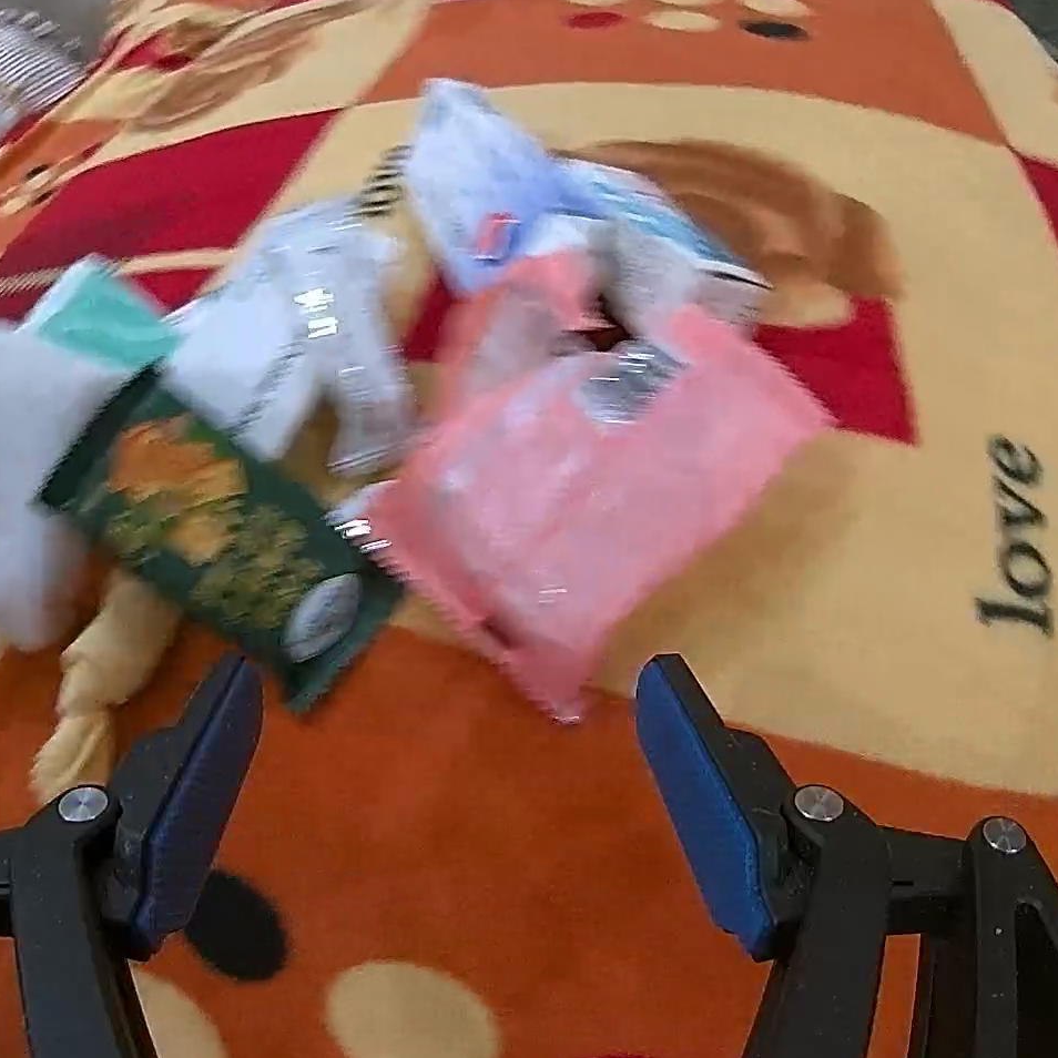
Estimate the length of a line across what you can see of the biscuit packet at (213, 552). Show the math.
Real span: about 4.2 cm
Opposite edges: (175, 599), (281, 471)
Span in pixels = sqrt((281 - 175)^2 + (599 - 471)^2) = 166 px
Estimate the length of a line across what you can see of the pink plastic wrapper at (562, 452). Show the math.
Real span: about 5.6 cm
Opposite edges: (489, 390), (689, 560)
Span in pixels = sqrt((689 - 489)^2 + (560 - 390)^2) = 262 px
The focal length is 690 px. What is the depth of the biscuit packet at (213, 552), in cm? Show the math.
Depth = focal length * real span / span in pixels = 690 * 4.2 / 166 = 17.5 cm
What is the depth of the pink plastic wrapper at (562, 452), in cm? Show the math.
Depth = focal length * real span / span in pixels = 690 * 5.6 / 262 = 14.7 cm
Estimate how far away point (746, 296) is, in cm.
16.0
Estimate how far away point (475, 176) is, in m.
0.208
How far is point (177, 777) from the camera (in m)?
0.082
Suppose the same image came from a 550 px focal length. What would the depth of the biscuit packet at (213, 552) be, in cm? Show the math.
Depth = focal length * real span / span in pixels = 550 * 4.2 / 166 = 13.9 cm
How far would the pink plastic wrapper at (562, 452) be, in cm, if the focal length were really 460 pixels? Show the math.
Depth = focal length * real span / span in pixels = 460 * 5.6 / 262 = 9.8 cm
